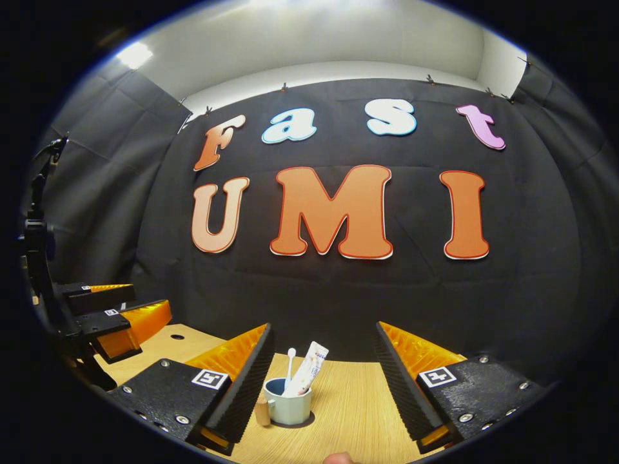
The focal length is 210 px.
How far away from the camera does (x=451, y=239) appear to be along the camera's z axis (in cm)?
46.1

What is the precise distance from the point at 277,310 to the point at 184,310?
45.3 cm

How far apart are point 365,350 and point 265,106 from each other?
1.181m

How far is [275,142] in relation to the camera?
2.340 ft

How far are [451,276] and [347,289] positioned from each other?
0.293 meters

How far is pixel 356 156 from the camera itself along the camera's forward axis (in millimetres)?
591

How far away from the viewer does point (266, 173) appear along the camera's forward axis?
0.683 meters

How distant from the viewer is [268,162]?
0.695m

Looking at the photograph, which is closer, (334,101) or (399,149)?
(399,149)

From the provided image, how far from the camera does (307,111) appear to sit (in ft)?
2.327

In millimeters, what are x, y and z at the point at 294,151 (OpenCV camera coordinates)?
(-54, -320, 670)

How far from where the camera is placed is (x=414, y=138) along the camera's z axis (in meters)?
0.546

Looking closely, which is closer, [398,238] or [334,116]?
[398,238]

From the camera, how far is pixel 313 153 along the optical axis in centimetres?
64.2

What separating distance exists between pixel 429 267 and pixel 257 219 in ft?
1.764

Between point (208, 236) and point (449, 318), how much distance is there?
855mm

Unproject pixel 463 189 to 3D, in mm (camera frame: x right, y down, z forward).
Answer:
(448, -149, 471)

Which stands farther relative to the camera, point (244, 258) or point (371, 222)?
point (244, 258)

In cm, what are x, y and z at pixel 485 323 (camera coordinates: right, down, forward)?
(51.8, 30.7, 38.1)

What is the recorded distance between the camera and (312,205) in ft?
1.948

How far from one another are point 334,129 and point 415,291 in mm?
648
